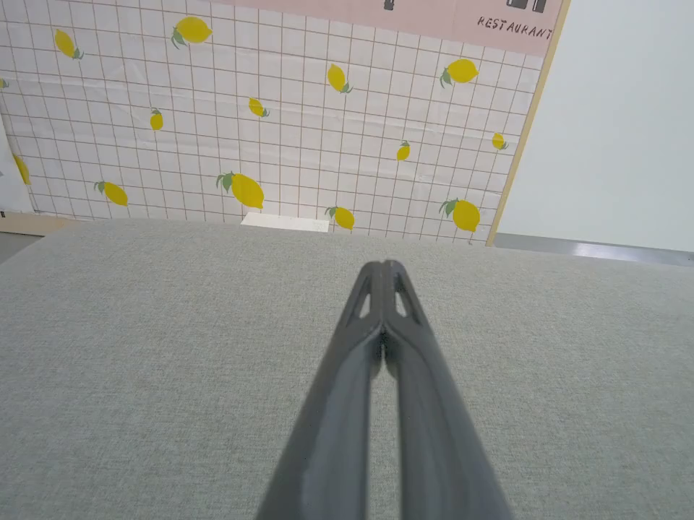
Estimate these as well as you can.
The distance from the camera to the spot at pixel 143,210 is 0.962 m.
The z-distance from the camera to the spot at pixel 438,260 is 0.421 m.
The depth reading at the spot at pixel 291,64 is 0.785 m.
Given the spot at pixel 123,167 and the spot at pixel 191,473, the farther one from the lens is the spot at pixel 123,167.
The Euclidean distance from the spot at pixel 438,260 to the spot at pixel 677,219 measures 1.298 m.
